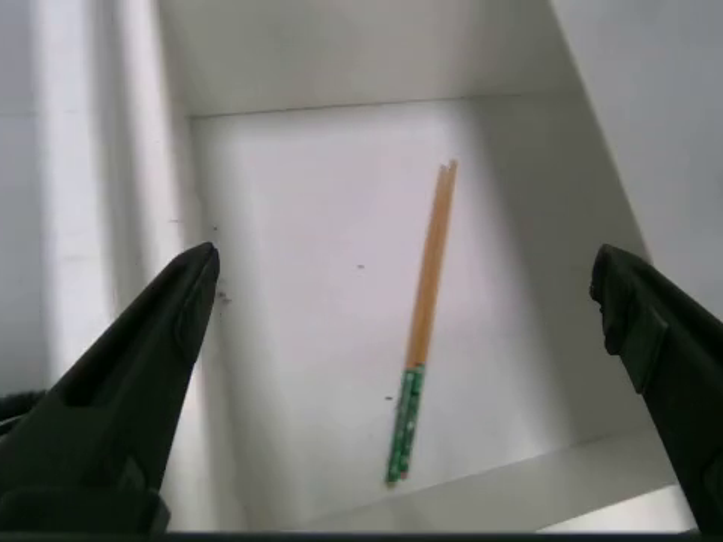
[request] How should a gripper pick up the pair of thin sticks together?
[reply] Close the jaws gently across both sticks near the middle so they stay together and don't roll.
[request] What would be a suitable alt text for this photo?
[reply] A pair of wooden chopsticks with green patterned ends lies in an open white drawer, seen between two black gripper fingers.
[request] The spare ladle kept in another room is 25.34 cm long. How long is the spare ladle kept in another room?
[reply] The spare ladle is 25.34 cm long.
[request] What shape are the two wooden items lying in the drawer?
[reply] Long, thin and straight
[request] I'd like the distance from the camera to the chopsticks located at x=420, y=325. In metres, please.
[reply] 0.320
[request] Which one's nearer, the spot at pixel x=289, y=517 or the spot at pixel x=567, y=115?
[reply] spot at pixel x=289, y=517
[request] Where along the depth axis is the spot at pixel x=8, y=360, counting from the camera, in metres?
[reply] 0.619
